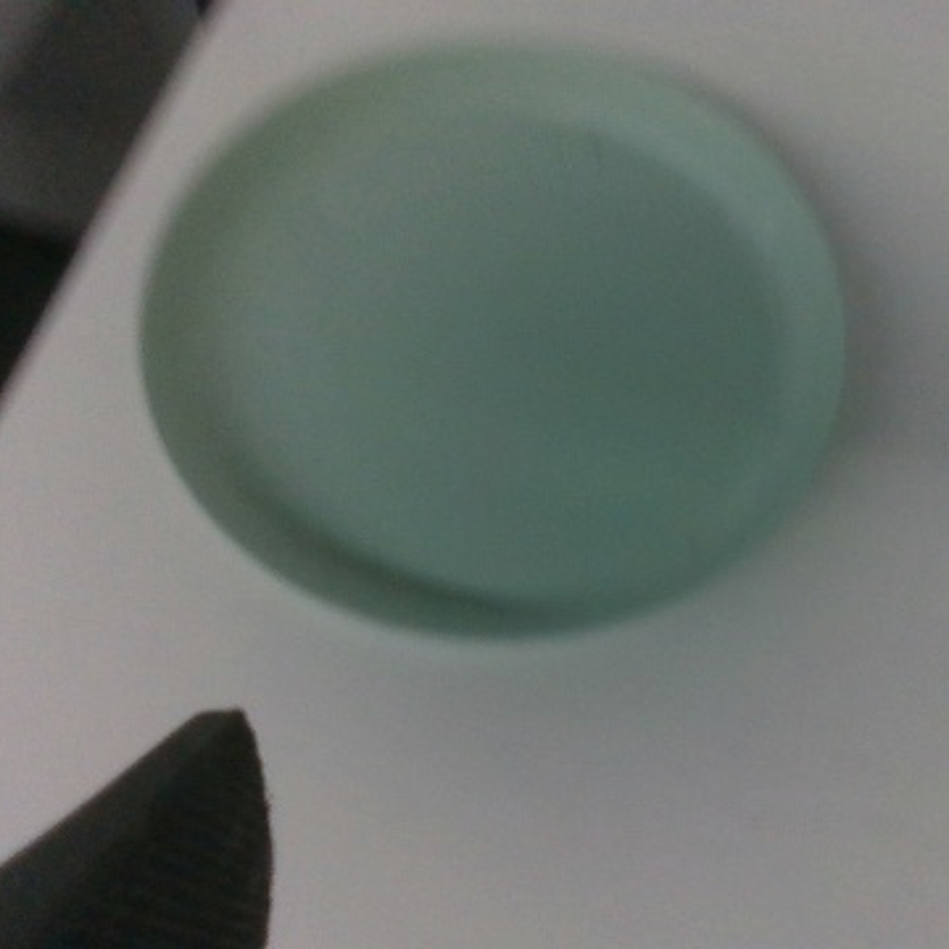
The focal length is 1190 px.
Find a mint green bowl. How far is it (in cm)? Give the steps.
Location: (491, 301)
Edge pixels: (143, 338), (842, 338)
Size in the image = 842 - 143 = 699 px
Physical size ≈ 19.1 cm
Depth = focal length · physical size / size in the image = 1190 · 19.1 / 699 = 32.5 cm
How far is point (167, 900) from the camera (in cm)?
9.4
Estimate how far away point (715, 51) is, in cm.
39.3
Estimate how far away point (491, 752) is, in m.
0.292
